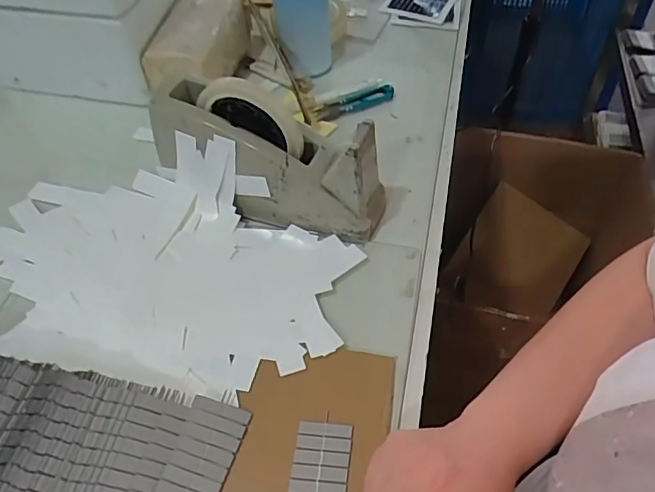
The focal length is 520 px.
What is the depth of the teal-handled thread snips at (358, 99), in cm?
61.7
